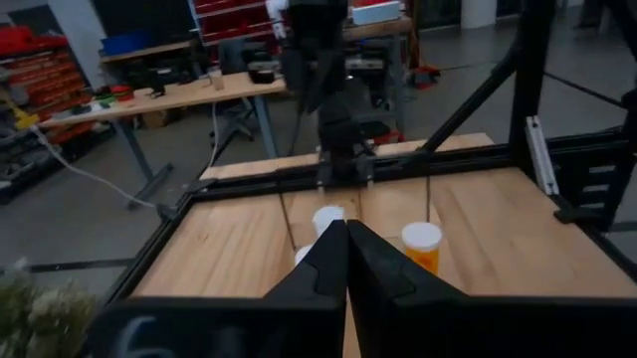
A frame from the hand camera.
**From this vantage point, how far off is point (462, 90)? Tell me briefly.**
It's 12.0ft away.

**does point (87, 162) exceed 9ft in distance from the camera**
yes

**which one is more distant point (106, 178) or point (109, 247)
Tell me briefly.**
Point (106, 178).

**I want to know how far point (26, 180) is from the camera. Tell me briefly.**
11.4ft.

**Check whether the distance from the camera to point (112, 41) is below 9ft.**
no

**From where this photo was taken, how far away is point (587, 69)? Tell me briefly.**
Roughly 11.4ft from the viewpoint.

